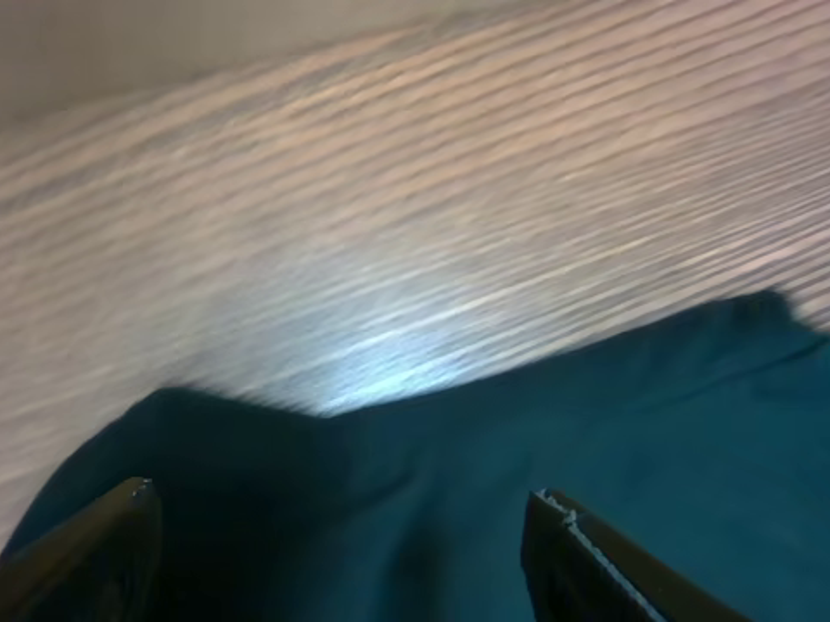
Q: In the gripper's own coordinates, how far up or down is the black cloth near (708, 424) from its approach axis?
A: Down 1.5 inches.
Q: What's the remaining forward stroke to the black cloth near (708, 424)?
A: 2.9 inches.
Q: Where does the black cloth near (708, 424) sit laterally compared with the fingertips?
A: Right 4.6 inches.
